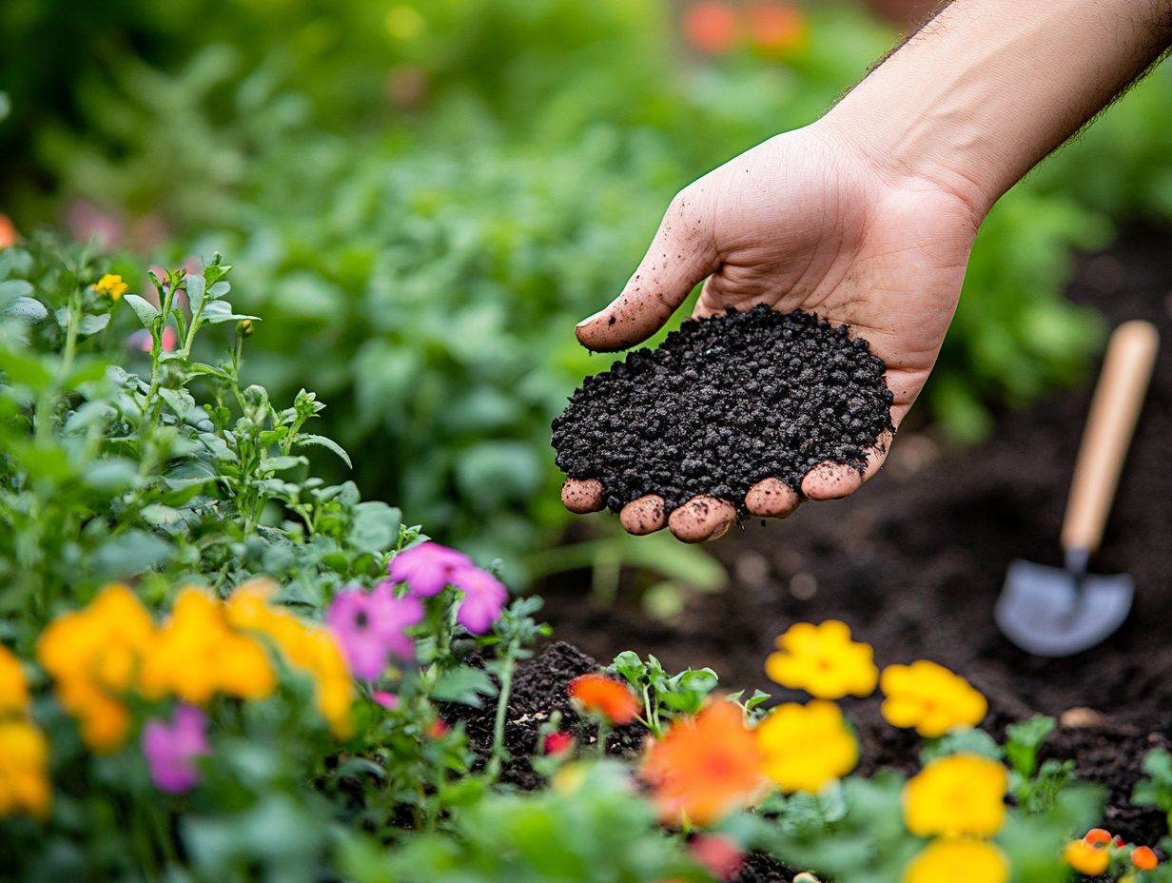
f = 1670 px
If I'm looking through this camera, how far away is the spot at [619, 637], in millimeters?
930 mm.
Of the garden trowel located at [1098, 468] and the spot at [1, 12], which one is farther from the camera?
The spot at [1, 12].
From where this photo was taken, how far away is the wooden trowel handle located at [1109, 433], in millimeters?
1032 mm.
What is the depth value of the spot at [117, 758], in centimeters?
54.0 cm.
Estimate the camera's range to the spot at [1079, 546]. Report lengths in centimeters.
98.8 cm.
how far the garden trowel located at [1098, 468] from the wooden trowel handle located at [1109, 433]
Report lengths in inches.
1.1 in.
